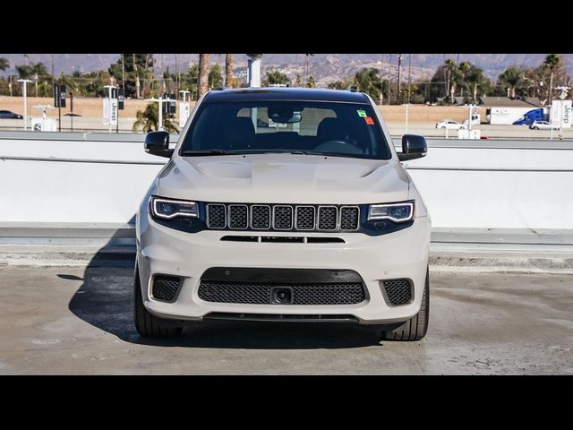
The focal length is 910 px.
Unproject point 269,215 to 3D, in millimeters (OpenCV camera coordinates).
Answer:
(-109, 3, 5672)

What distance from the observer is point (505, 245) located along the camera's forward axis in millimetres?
10242

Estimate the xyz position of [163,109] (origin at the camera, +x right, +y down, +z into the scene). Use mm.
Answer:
(-6325, -5405, 46750)

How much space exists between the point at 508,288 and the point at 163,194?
4269 millimetres

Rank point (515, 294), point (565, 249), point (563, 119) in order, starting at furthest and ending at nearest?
point (563, 119) → point (565, 249) → point (515, 294)

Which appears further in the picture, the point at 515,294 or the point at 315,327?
the point at 515,294

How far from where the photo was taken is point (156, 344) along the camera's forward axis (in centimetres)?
625

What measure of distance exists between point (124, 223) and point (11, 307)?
368 cm

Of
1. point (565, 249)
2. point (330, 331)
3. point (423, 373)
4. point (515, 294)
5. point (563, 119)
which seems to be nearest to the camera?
point (423, 373)

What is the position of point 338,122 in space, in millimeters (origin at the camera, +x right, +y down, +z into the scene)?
(414, -732, 7191)

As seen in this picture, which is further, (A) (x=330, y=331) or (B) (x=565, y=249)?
(B) (x=565, y=249)

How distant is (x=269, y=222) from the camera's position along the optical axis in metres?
5.67

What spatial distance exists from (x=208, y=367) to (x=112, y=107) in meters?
39.0

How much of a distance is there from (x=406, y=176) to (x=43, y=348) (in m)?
2.75

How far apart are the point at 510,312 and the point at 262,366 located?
2.85 metres

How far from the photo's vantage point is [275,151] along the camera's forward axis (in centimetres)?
675

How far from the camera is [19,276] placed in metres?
8.92

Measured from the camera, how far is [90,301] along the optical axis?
7.84 m

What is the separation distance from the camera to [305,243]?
5621 mm

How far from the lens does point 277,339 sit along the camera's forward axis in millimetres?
6512

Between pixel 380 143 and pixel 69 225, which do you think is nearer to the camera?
pixel 380 143

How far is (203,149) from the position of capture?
6852mm

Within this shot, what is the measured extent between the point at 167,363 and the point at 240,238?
93 centimetres
